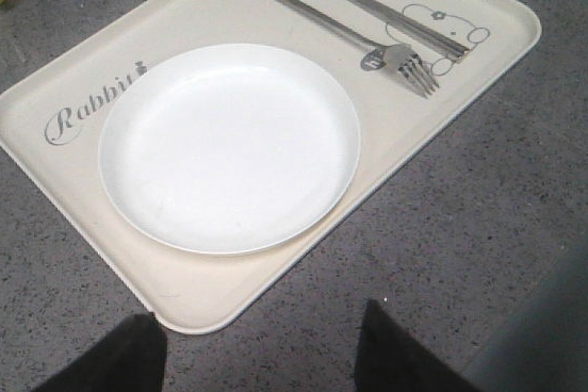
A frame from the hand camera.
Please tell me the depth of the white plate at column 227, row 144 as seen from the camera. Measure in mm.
385 mm

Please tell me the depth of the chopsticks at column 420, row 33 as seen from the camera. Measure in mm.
430 mm

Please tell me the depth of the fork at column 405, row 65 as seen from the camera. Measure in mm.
412 mm

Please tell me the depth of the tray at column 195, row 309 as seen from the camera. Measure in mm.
328 mm

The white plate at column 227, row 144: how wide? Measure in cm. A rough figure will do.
18 cm

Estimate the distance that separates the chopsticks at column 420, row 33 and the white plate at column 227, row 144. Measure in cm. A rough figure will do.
19 cm

